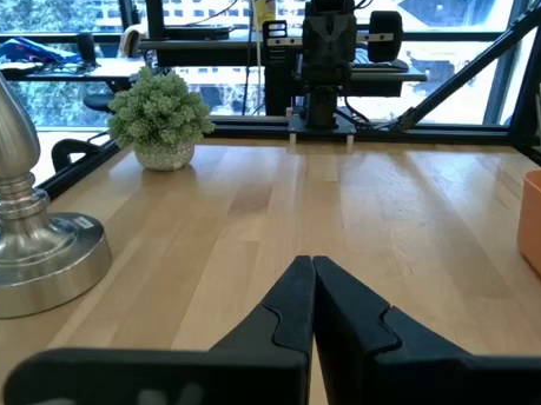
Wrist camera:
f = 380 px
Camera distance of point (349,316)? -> 7.2 centimeters
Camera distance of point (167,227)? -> 44.0 centimeters
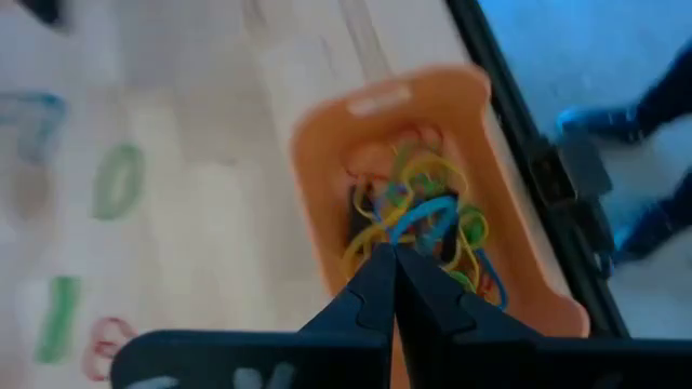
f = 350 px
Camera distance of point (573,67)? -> 71.0 centimeters
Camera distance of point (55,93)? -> 36.7 centimeters
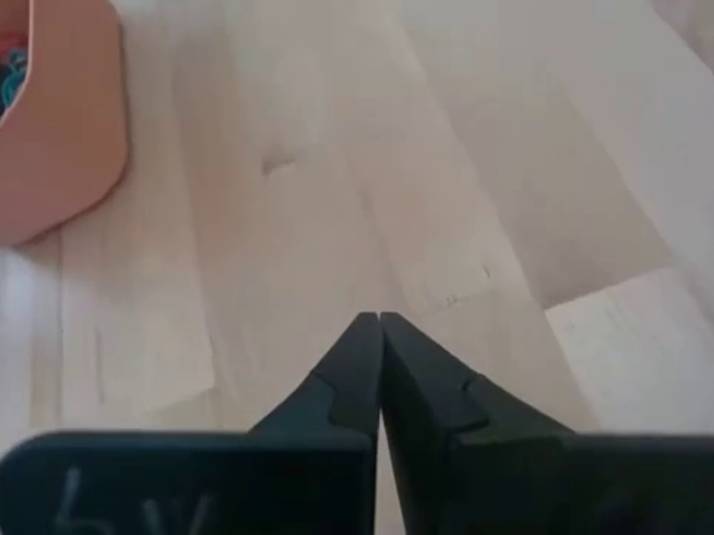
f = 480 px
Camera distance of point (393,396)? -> 9.3 centimeters
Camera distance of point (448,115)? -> 22.3 centimeters
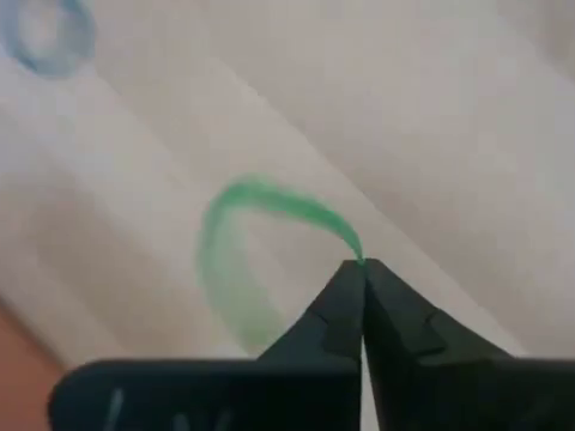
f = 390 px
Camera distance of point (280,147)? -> 17.5 centimeters
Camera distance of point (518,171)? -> 15.2 centimeters
